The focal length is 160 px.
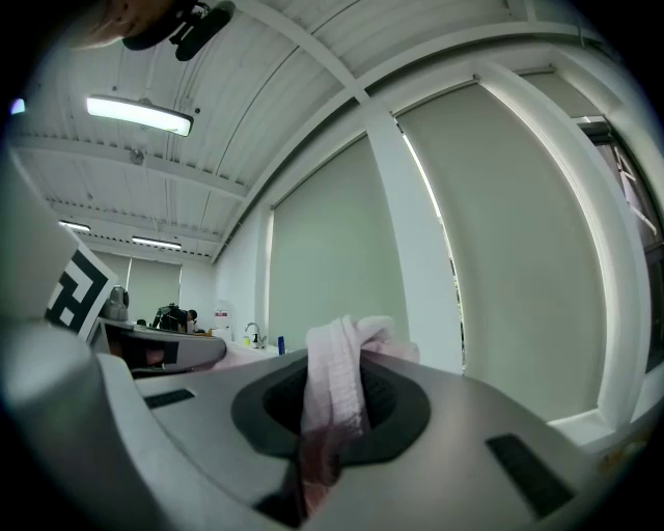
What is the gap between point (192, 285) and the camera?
3931 mm

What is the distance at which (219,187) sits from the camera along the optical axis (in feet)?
5.713

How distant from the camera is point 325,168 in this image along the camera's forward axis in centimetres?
142.9

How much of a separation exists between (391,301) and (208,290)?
5570 mm

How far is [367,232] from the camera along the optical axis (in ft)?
3.278

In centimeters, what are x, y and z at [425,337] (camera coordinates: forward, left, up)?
(56.7, -37.1, -26.2)

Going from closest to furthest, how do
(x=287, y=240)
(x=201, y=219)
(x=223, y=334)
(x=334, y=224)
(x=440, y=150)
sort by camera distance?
1. (x=440, y=150)
2. (x=334, y=224)
3. (x=287, y=240)
4. (x=223, y=334)
5. (x=201, y=219)

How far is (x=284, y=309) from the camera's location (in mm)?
1521

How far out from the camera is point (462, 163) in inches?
24.39

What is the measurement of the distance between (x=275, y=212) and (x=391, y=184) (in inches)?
68.70

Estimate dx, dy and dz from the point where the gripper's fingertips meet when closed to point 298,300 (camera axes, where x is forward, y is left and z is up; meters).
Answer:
(1.282, 0.323, -0.190)

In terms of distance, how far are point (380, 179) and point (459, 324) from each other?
985 millimetres

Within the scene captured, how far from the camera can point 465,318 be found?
0.573 meters

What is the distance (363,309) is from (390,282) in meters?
0.236

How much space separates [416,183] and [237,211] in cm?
276.0

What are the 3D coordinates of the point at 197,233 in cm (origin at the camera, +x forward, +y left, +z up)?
(294.2, 320.1, 92.3)

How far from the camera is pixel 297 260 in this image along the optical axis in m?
1.489

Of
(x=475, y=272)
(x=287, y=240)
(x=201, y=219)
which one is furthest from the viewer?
(x=201, y=219)

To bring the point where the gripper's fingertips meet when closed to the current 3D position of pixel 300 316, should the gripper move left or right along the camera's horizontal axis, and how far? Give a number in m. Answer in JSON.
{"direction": "left", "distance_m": 0.296}

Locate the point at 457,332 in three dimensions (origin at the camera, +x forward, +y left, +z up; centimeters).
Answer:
(49.0, -46.3, -22.4)

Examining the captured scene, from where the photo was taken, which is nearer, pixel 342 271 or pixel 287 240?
pixel 342 271

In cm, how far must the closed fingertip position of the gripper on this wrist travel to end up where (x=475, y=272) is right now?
79.1

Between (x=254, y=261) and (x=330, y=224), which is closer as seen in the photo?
(x=330, y=224)

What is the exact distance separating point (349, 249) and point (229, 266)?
2.885 metres

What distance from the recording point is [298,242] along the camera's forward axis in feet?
4.986

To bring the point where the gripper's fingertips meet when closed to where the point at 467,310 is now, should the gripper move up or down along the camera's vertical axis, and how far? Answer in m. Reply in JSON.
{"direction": "down", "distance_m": 0.113}
